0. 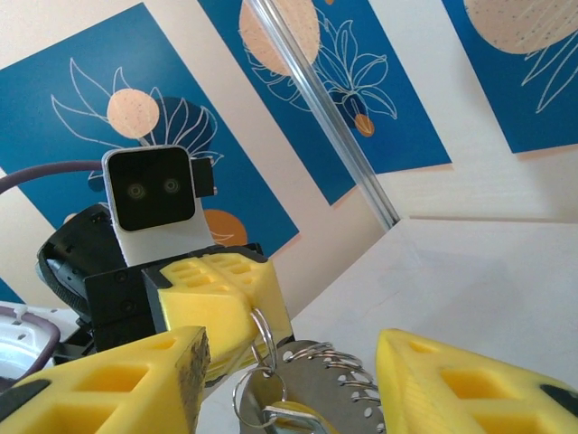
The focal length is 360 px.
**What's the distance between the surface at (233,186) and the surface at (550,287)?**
62.1 centimetres.

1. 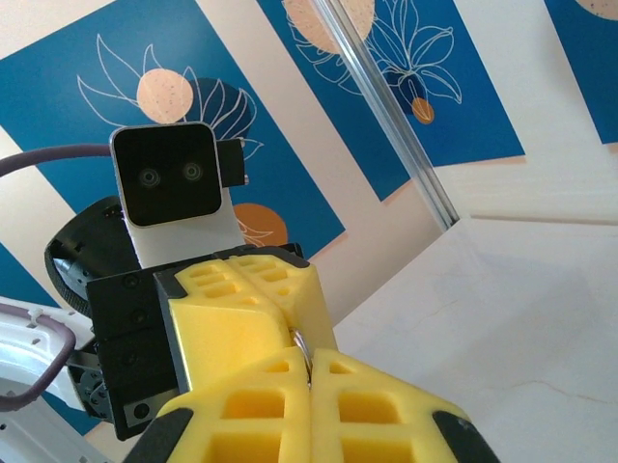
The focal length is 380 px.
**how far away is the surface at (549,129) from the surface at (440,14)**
25.3 centimetres.

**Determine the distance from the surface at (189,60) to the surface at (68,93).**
22.6 centimetres.

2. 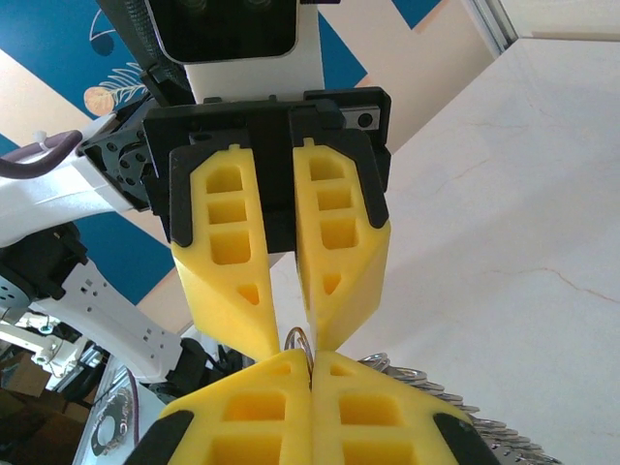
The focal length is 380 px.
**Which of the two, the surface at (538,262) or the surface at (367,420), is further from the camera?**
The surface at (538,262).

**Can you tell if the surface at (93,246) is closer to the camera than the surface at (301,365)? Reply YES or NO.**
NO.

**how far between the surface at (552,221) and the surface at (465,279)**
11.2 centimetres.

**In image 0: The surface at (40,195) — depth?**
68.4 centimetres.

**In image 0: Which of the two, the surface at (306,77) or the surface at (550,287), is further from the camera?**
The surface at (306,77).

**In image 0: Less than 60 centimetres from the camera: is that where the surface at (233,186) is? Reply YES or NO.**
NO.

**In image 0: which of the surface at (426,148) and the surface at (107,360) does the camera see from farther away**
The surface at (426,148).

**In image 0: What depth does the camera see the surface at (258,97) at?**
85.1 centimetres.

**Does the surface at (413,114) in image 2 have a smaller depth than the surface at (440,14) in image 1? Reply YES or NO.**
NO.

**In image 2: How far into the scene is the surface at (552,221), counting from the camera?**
41.4 centimetres.

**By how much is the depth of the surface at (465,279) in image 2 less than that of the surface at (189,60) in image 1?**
28.9 centimetres.

